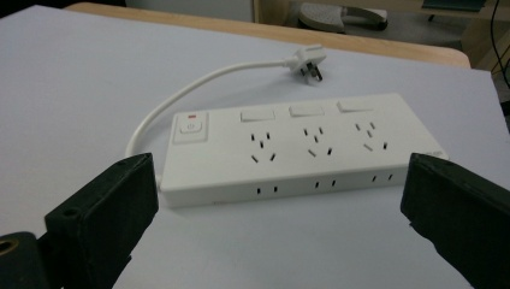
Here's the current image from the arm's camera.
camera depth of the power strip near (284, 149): 20.3 cm
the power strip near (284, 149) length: 21.0 cm
